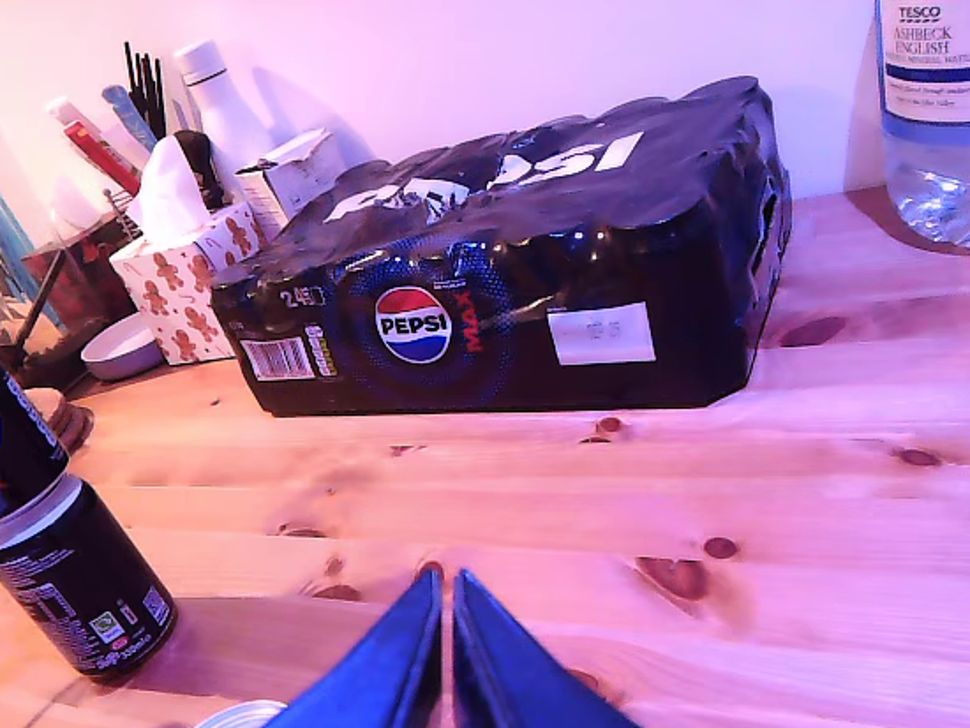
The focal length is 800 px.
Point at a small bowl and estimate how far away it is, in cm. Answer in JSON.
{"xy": [126, 351], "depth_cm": 87.6}
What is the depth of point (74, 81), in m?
0.906
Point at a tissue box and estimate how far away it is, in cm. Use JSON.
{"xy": [168, 277], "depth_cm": 76.7}
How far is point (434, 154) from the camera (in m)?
0.718
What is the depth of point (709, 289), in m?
0.449
